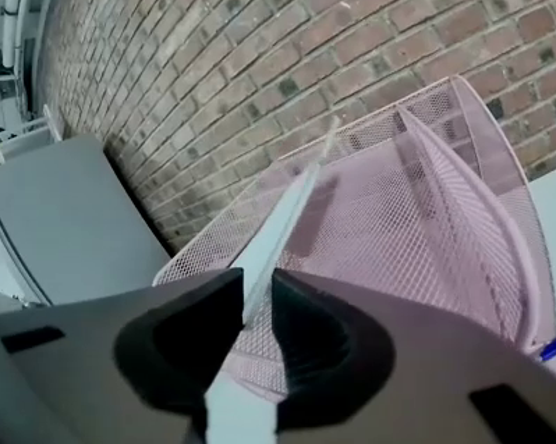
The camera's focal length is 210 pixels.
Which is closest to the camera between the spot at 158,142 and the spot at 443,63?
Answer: spot at 443,63
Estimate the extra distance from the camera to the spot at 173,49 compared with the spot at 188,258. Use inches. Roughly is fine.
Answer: 7
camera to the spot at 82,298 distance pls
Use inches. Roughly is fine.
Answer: 22
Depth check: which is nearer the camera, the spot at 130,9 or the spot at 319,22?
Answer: spot at 319,22
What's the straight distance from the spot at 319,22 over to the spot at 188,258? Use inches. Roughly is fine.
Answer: 18
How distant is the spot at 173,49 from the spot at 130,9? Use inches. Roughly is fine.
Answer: 10
